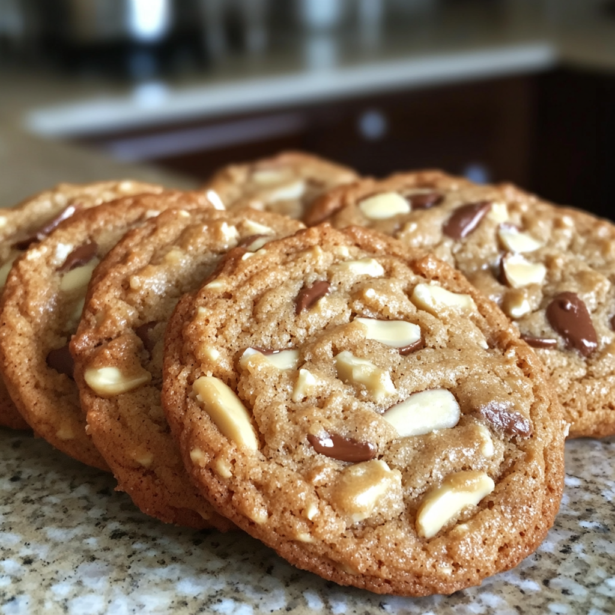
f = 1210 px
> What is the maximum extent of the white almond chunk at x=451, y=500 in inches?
The maximum extent of the white almond chunk at x=451, y=500 is roughly 0.7 in.
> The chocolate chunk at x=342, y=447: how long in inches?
The true length of the chocolate chunk at x=342, y=447, not its pixel size, is 0.5 in.
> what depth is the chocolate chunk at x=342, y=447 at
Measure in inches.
From where the picture was taken, the chocolate chunk at x=342, y=447 is about 9.3 in away.
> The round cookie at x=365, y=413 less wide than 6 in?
yes
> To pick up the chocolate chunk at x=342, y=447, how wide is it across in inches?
The width of the chocolate chunk at x=342, y=447 is 0.2 in.
